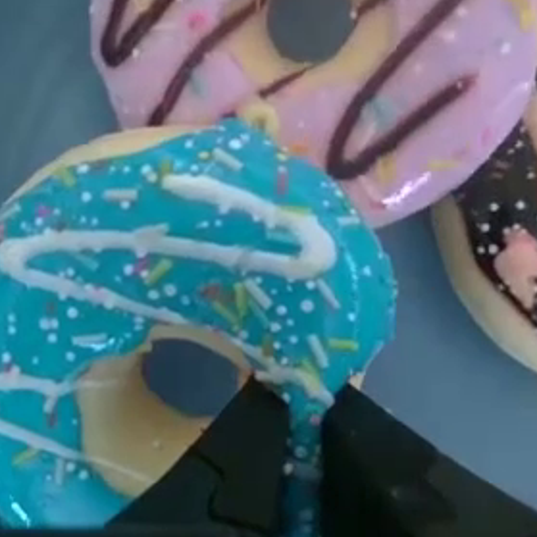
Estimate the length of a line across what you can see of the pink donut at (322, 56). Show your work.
Real size ≈ 7.3 cm
Edges: (108, 92), (532, 92)
Apparent size = 532 - 108 = 424 px
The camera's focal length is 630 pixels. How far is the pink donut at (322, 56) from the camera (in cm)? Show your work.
Depth = focal length · real size / apparent size = 630 · 7.3 / 424 = 10.8 cm
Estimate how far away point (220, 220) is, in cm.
8.3
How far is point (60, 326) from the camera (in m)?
0.090
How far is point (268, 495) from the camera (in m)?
0.065
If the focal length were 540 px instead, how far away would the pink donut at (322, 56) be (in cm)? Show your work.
Depth = focal length · real size / apparent size = 540 · 7.3 / 424 = 9.3 cm
